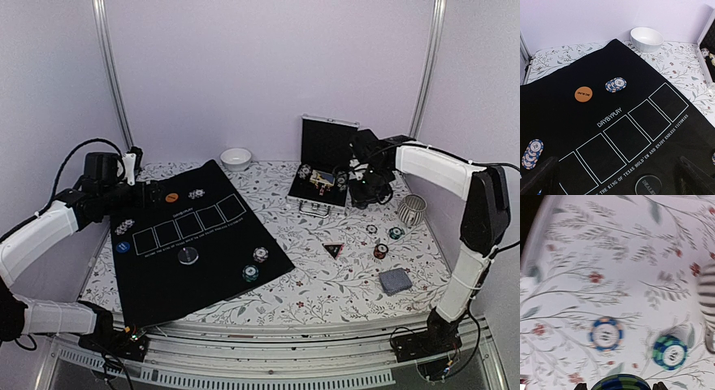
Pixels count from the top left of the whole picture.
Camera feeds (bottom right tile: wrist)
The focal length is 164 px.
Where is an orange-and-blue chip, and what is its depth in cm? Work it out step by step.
Position in the image: (606, 333)
Edge pixels: (589, 333), (623, 333)
Size in pixels = 623 - 589 = 34 px
Real size ~ 3.8 cm
Depth = focal length * real size / size in pixels = 164 * 3.8 / 34 = 18.3 cm
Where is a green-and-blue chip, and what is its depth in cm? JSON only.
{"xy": [670, 352], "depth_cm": 18.1}
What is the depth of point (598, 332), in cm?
18.4
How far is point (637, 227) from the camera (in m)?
0.180
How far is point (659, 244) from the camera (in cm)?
18.5
